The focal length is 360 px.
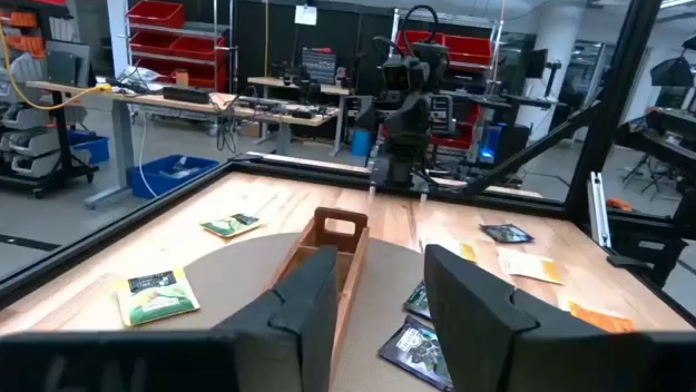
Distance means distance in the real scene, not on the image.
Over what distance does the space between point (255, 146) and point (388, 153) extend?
318.8 centimetres

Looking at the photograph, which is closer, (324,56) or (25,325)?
(25,325)

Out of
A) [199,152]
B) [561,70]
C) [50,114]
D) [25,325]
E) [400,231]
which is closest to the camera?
[25,325]

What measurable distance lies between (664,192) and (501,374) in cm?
500.7

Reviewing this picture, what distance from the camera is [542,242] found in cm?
61.1

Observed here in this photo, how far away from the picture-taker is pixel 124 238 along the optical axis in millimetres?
473

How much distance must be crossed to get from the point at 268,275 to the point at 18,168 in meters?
2.913

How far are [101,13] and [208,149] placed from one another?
2.490 metres

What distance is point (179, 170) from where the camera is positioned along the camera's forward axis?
2.882 meters

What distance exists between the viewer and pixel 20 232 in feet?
6.667

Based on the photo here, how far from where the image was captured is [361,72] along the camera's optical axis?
4212 mm

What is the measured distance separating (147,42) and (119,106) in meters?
2.465

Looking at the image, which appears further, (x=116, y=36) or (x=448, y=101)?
(x=116, y=36)

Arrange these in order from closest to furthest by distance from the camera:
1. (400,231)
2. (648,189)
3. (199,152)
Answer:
(400,231), (199,152), (648,189)

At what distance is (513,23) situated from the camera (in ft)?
13.674

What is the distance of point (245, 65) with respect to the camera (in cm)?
463.0

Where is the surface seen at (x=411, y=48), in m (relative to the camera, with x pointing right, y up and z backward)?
(0.107, 0.249, -0.609)

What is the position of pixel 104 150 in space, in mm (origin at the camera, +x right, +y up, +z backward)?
(-2079, 384, -3064)

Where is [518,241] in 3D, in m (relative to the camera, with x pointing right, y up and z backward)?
(0.287, -0.076, -0.601)

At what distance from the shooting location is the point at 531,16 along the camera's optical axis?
4143 millimetres

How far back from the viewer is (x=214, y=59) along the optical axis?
4.441 m

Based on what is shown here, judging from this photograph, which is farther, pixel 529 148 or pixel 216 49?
pixel 216 49

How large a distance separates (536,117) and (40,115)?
458.1 centimetres
